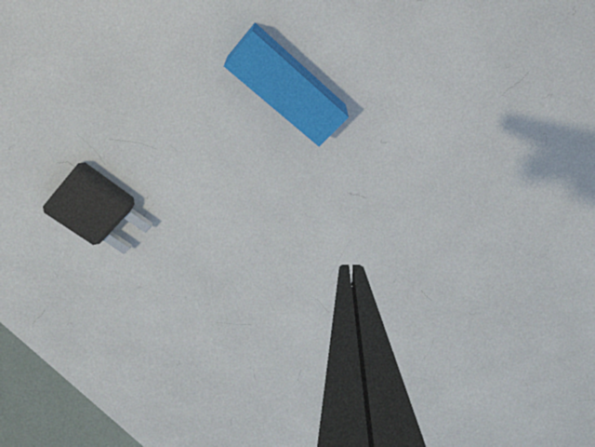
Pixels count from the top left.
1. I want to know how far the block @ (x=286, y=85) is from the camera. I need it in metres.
Somewhere near 0.260 metres.
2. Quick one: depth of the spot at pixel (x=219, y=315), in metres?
Close to 0.366 metres.
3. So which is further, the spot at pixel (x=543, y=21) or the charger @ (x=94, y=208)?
The charger @ (x=94, y=208) is the farther one.
